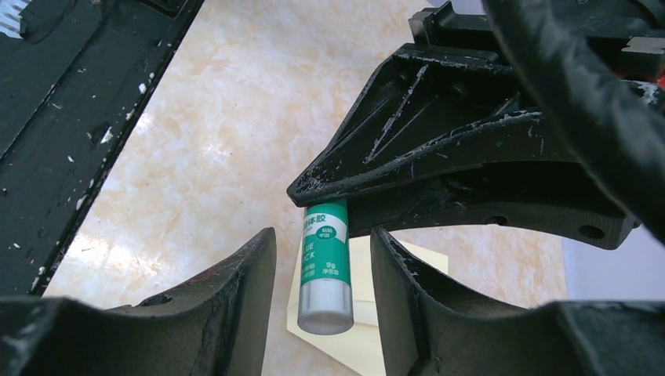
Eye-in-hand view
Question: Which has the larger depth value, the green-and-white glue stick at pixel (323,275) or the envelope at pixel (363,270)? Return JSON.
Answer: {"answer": "envelope"}

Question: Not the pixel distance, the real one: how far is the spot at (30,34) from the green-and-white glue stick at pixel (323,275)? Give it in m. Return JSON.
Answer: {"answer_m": 0.360}

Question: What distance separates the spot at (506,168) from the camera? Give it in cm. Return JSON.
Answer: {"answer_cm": 14.0}

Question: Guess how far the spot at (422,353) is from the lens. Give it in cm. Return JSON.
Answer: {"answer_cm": 6.9}

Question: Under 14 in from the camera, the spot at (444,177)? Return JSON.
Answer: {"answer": true}

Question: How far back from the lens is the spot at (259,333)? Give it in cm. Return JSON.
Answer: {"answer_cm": 10.9}

